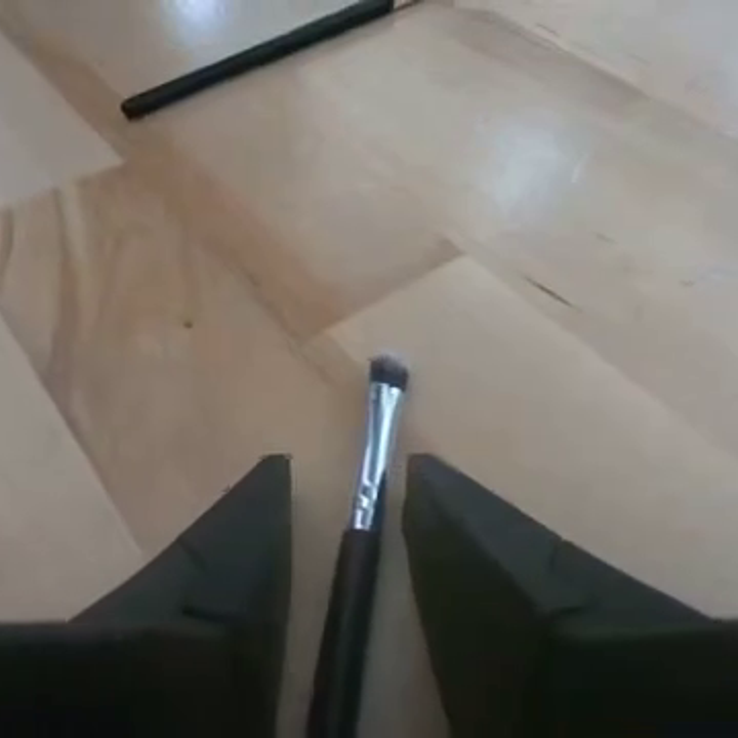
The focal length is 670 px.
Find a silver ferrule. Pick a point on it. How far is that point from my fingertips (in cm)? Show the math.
Where the fingertips would meet: at (354, 485), depth ~ 10.9 cm
Silver ferrule: at (384, 396), depth ~ 11.0 cm
Forward = object depth - fingertip depth = 11.0 - 10.9 = 0.1 cm
Right of the fingertips ~ 0.5 cm
Down from the fingertips ~ -1.4 cm
Distance = sqrt(forward**2 + right**2 + down**2) = sqrt(0.1**2 + 0.5**2 + (-1.4)**2) = 1.5 cm
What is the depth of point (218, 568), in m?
0.067
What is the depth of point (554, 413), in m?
0.109
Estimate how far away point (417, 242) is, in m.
0.131
